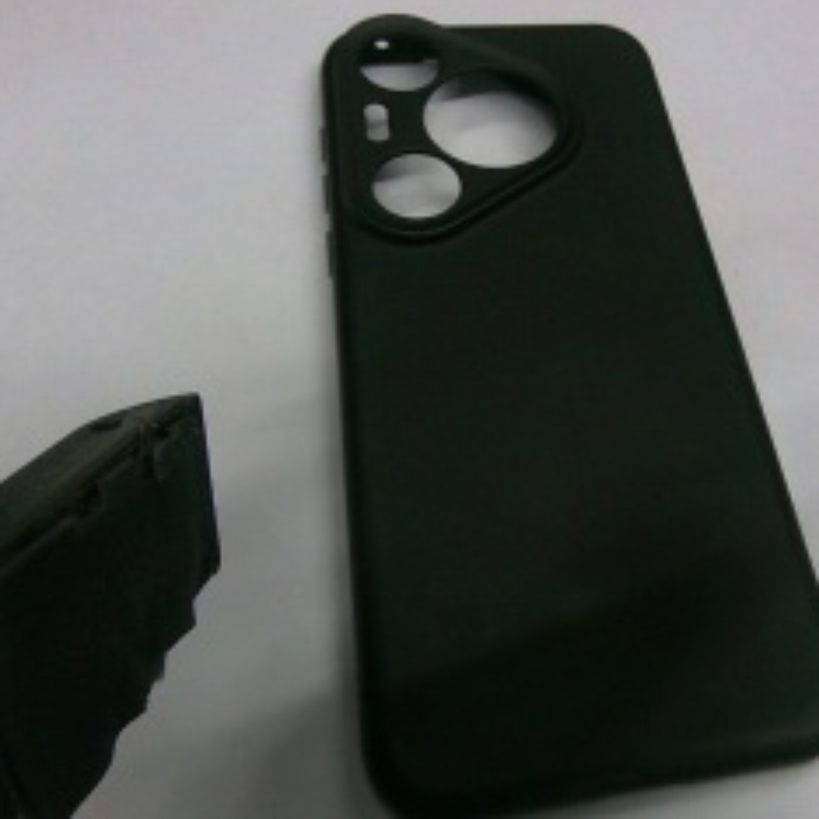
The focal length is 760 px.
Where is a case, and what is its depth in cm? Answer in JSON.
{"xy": [561, 414], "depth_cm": 13.6}
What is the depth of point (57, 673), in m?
0.064
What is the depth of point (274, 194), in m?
0.163
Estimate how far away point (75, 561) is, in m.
0.065
